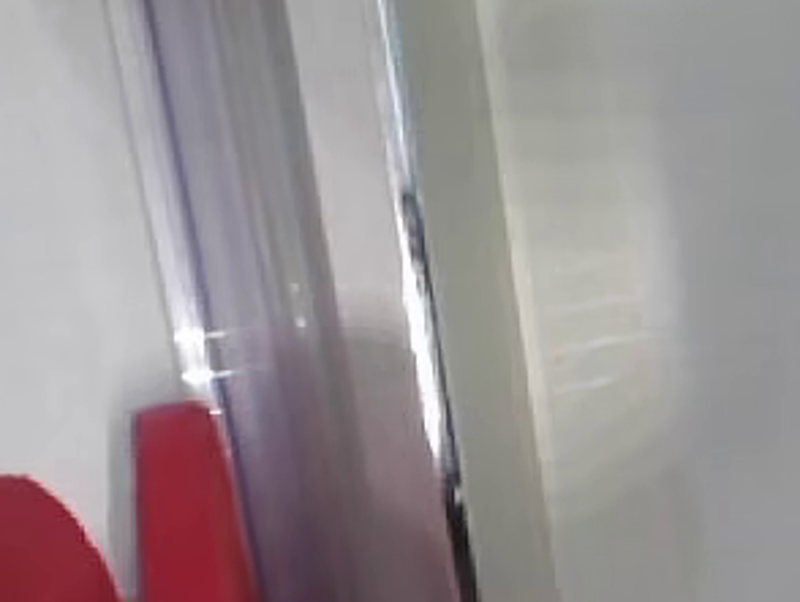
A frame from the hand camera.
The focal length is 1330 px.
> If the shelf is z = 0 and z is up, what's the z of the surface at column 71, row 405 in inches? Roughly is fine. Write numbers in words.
Zero inches.
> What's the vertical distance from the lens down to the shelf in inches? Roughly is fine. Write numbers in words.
Seven inches.
